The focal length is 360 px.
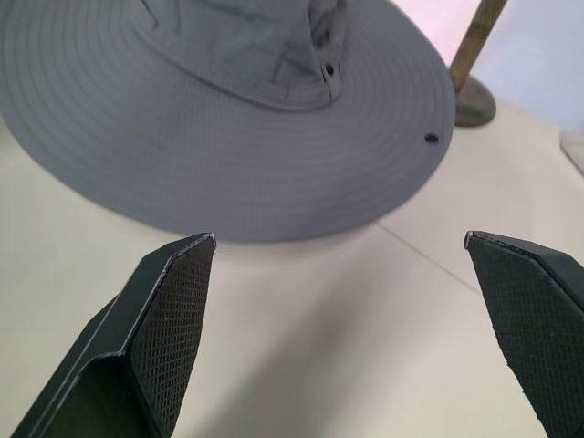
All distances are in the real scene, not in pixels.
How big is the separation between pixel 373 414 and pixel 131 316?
0.582 ft

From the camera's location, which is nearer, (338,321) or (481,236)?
(481,236)

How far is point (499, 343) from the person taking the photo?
87 millimetres

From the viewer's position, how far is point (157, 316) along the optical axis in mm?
65

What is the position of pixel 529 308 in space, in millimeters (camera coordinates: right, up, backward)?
(51, -19, -75)

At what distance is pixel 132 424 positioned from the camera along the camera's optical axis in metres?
0.062

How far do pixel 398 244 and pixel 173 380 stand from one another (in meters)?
0.206

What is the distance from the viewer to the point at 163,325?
67 millimetres

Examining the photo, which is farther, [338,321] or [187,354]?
[338,321]

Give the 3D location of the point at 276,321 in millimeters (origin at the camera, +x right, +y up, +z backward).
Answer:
(-6, -61, -212)

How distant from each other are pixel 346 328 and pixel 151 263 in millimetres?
169

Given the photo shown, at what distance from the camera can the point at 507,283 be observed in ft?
0.271

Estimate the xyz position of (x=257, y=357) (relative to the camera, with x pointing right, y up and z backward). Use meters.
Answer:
(-0.016, -0.077, -0.200)

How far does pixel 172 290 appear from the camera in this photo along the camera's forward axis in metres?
0.072

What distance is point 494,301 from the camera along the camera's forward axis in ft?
0.291

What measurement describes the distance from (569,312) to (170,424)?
0.251 feet

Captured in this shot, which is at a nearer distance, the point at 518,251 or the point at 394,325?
the point at 518,251

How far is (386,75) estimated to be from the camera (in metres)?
0.248

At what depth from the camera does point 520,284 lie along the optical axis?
0.077 metres
